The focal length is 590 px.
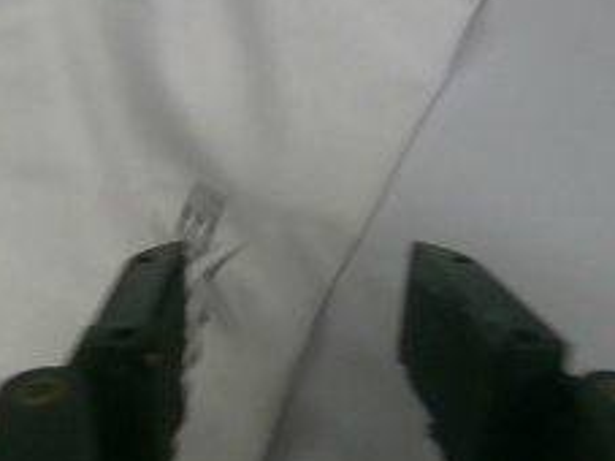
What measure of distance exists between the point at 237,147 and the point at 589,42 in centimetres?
10.8

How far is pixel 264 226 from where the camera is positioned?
0.510 feet

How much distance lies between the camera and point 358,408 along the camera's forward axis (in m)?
0.138

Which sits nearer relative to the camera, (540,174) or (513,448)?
(513,448)

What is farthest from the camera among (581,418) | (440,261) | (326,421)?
(326,421)

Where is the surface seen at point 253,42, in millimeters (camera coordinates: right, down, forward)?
(-17, -56, 178)

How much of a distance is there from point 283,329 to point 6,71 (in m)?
0.112

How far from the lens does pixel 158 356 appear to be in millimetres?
74

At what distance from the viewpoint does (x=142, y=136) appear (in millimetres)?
163

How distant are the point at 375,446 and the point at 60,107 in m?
0.124

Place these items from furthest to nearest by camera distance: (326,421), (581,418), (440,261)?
(326,421), (440,261), (581,418)

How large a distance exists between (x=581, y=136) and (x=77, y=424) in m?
0.156

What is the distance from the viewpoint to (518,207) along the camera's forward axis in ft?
0.529

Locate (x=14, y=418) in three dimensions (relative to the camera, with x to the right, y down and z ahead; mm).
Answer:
(-31, 20, 59)

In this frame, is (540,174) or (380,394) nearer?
(380,394)

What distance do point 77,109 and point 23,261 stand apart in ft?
0.152

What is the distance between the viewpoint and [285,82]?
0.173 metres

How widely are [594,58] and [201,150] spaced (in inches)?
4.59

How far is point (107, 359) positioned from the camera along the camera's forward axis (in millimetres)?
70

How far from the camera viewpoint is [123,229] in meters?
0.154

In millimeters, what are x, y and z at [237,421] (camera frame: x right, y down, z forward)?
(-17, 45, 136)

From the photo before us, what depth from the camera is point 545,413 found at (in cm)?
7.4

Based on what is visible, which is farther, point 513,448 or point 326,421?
point 326,421
